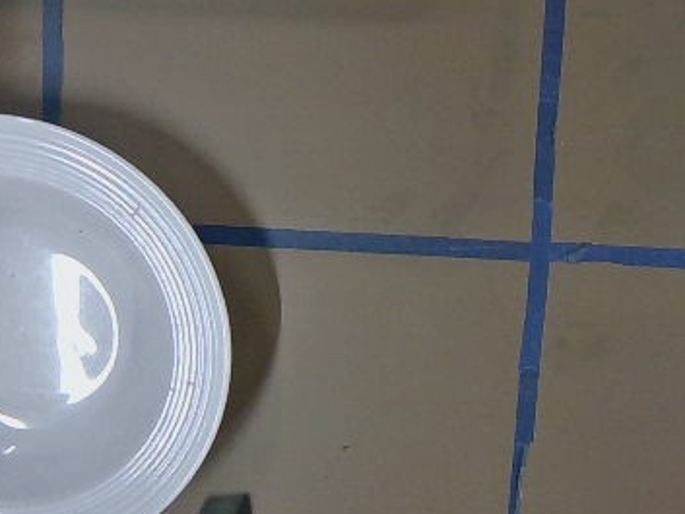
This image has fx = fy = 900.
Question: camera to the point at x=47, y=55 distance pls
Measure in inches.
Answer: 18.0

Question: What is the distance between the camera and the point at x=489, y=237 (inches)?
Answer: 17.9

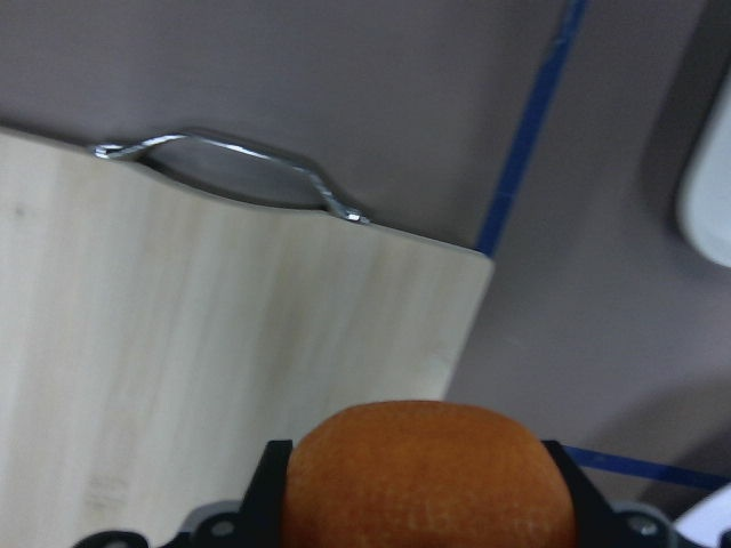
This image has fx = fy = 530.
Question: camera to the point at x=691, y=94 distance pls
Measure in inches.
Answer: 9.4

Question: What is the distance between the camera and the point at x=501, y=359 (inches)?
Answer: 10.7

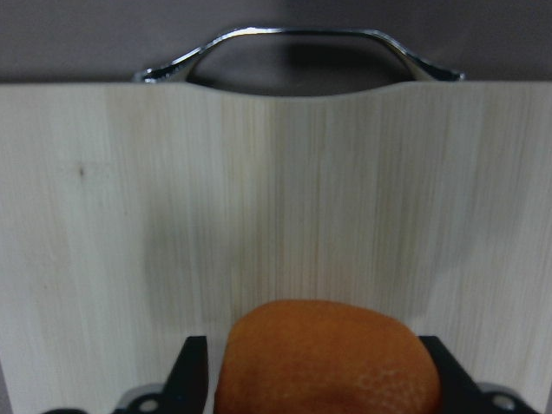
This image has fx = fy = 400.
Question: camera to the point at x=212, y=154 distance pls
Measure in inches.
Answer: 5.7

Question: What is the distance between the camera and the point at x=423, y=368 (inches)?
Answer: 4.6

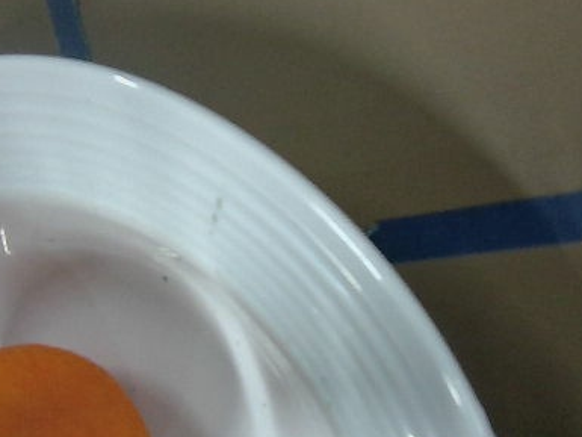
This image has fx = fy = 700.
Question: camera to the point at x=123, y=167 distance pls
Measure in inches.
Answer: 5.7

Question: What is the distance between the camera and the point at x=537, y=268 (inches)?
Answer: 5.7

